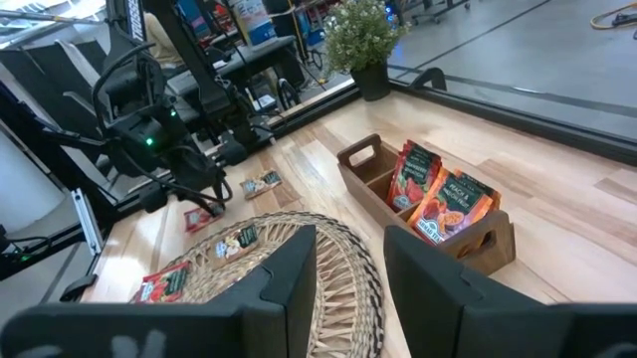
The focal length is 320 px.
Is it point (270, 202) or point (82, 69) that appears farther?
point (82, 69)

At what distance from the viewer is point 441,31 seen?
3.885 m

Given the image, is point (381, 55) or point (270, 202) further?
point (381, 55)

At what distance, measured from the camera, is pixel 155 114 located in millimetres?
458

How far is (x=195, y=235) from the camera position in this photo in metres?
0.564

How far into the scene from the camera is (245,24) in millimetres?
1156

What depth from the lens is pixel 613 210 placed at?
0.310m

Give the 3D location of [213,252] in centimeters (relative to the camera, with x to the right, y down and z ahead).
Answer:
(-16.3, 11.0, 49.7)

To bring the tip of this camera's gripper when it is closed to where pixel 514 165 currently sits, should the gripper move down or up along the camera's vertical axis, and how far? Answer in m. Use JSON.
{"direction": "up", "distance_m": 0.038}

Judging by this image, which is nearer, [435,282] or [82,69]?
[435,282]

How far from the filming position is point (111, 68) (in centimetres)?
45.1

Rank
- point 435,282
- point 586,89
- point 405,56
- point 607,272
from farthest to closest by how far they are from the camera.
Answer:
point 405,56 → point 586,89 → point 607,272 → point 435,282

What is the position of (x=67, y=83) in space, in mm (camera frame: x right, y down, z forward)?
(-2278, -884, 2897)

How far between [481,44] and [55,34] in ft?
15.053

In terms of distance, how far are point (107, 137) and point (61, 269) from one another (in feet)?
1.318

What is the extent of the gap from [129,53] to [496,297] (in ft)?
1.763

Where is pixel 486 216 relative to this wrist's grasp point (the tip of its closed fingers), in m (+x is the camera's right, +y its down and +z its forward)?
(0.134, 0.012, 0.171)

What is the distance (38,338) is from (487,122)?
0.569 metres

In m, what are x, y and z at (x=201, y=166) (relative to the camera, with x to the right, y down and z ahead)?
(-0.184, -0.022, 0.506)

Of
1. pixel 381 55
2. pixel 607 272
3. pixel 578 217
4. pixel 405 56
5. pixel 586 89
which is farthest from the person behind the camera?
pixel 405 56

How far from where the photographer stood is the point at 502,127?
0.485m

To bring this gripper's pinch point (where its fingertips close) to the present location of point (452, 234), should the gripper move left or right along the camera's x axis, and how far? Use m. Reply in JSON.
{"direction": "right", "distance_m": 0.112}

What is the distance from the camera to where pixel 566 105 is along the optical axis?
1.957 meters

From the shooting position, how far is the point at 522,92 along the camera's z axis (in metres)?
2.261

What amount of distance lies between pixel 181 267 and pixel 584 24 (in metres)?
3.722

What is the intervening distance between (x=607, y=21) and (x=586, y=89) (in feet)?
4.014

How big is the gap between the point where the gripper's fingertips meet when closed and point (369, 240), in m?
0.300
